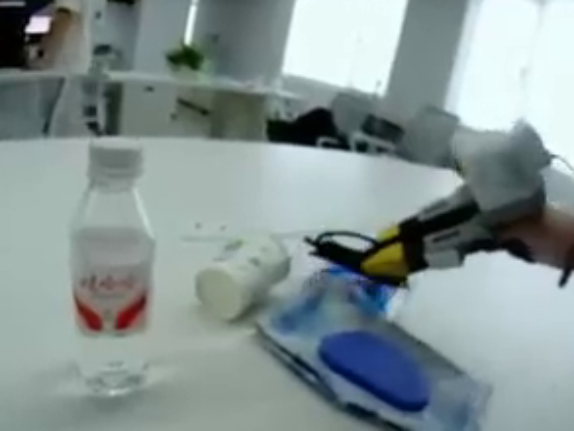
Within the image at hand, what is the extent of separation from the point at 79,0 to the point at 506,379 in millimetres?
2502

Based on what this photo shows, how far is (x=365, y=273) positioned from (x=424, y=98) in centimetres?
298.6

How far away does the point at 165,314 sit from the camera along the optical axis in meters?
0.368

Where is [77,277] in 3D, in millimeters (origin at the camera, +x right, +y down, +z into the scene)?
(-121, 33, 218)

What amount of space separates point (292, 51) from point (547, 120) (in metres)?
3.023

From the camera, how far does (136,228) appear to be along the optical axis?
0.748ft

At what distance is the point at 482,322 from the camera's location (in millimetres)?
496

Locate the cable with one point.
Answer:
(332, 243)

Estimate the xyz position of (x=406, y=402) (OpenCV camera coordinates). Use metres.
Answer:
(0.102, 0.149, 0.308)

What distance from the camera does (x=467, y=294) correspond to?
0.561 metres

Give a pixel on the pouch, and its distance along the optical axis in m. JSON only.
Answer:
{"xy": [371, 369], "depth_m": 0.337}

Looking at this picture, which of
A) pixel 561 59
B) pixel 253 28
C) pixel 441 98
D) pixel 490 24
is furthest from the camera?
pixel 253 28

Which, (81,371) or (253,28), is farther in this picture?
(253,28)

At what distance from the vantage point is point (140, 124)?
312.3 cm

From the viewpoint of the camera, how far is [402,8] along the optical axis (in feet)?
10.497

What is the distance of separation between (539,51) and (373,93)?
5.209 feet

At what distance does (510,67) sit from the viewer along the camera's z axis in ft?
7.884

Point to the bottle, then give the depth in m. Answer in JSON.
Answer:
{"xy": [110, 281], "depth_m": 0.222}

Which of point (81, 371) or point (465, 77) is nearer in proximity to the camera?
point (81, 371)

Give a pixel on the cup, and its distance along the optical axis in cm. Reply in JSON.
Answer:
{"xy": [239, 277], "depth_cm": 36.5}

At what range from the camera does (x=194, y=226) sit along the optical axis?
0.567 meters
